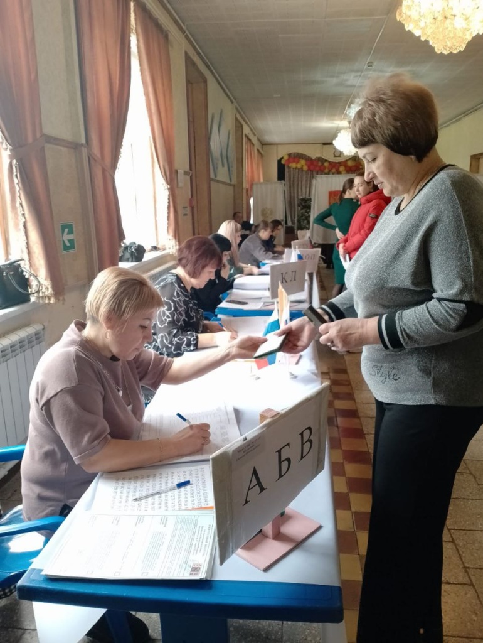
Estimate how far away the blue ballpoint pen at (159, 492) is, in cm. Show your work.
Edge pixels: (132, 501), (190, 481)
Physical size across the view ≈ 13.4 cm
Size in pixels = sqrt((190 - 132)^2 + (501 - 481)^2) = 61 px
Focal length ≈ 480 px
Depth = focal length * physical size / size in pixels = 480 * 13.4 / 61 = 105.4 cm
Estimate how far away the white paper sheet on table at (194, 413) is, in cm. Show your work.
Edge pixels: (140, 434), (238, 426)
Physical size across the view ≈ 29.4 cm
Size in pixels = sqrt((238 - 140)^2 + (434 - 426)^2) = 98 px
Depth = focal length * physical size / size in pixels = 480 * 29.4 / 98 = 144.0 cm
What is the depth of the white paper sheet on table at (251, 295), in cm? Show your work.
Edge pixels: (228, 294), (270, 295)
Physical size across the view ≈ 31.9 cm
Size in pixels = sqrt((270 - 228)^2 + (295 - 294)^2) = 42 px
Depth = focal length * physical size / size in pixels = 480 * 31.9 / 42 = 364.6 cm
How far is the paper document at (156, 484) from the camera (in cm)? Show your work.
Edge pixels: (93, 496), (212, 486)
Physical size across the view ≈ 26.3 cm
Size in pixels = sqrt((212 - 93)^2 + (496 - 486)^2) = 119 px
Depth = focal length * physical size / size in pixels = 480 * 26.3 / 119 = 106.1 cm
